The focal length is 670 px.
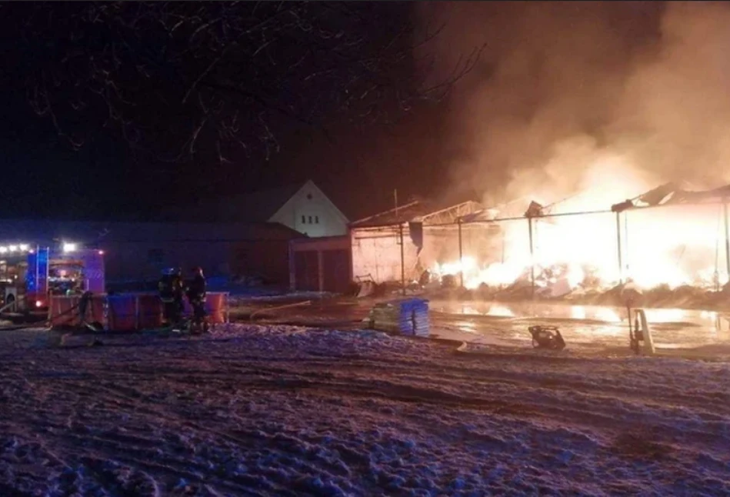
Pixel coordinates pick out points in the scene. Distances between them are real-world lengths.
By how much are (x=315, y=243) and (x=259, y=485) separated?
99.5 feet

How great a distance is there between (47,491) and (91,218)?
1559 inches

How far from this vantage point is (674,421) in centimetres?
662

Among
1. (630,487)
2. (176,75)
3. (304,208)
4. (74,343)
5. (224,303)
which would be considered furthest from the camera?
(304,208)

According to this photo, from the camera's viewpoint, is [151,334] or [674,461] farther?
[151,334]

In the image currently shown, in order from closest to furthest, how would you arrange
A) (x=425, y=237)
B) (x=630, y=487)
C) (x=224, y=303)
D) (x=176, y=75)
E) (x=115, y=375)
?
(x=630, y=487) → (x=176, y=75) → (x=115, y=375) → (x=224, y=303) → (x=425, y=237)

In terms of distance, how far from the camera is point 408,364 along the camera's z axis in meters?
10.6

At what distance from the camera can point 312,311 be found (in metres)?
22.8

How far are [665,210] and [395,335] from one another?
17285mm

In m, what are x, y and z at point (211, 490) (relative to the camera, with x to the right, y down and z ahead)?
(-1.17, 1.85, 5.13)

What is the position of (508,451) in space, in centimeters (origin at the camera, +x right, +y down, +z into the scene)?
(126, 178, 589)

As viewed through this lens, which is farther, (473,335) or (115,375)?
(473,335)

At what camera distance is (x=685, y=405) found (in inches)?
285

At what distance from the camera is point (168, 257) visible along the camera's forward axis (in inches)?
1599

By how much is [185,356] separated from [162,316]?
526 centimetres

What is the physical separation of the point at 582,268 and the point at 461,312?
7.92m

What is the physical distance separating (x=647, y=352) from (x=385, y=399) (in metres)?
5.31

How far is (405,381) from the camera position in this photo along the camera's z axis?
9156 millimetres

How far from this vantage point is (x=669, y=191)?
2219cm

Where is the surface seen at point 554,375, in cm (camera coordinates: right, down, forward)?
(256, 171, 909)

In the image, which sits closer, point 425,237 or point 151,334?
point 151,334

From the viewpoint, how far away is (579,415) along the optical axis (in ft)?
23.1

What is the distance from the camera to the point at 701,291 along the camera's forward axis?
2089 cm
